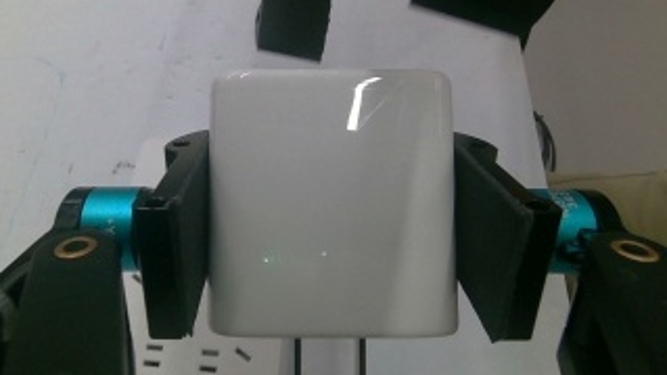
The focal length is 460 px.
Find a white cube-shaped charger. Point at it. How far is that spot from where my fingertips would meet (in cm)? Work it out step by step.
Where the fingertips would meet: pixel (323, 191), depth ≈ 11.4 cm
White cube-shaped charger: pixel (331, 139), depth ≈ 7.9 cm
Forward = object depth - fingertip depth = 7.9 - 11.4 = -3.5 cm
Right of the fingertips ≈ -0.1 cm
Down from the fingertips ≈ -1.1 cm
Total distance = √(forward² + right² + down²) = √((-3.5)² + (-0.1)² + (-1.1)²) = 3.7 cm
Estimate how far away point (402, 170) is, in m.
0.078
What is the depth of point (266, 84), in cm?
8.1
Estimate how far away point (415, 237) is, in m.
0.078
